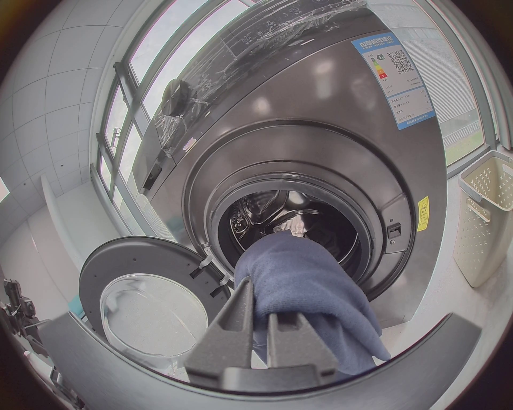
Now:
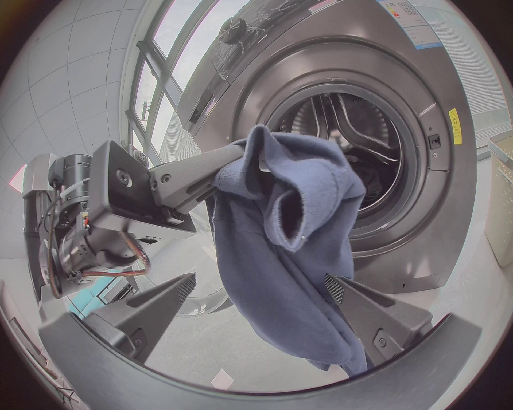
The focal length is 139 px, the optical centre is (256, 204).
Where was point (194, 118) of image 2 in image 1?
[148, 184]
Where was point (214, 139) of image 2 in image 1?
[167, 213]
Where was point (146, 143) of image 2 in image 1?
[114, 170]
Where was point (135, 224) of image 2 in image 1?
moved
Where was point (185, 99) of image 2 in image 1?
[137, 164]
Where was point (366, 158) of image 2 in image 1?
[327, 212]
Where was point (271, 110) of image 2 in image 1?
[219, 199]
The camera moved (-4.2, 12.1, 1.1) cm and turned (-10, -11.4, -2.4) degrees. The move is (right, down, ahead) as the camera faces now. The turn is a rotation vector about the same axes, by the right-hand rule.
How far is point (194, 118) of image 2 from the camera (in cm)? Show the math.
Same point in image 1: (148, 184)
Lens distortion: too large to triangulate
Estimated depth: about 31.7 cm
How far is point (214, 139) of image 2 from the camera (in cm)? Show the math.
Same point in image 1: (167, 213)
Lens distortion: too large to triangulate
Estimated depth: about 33.2 cm
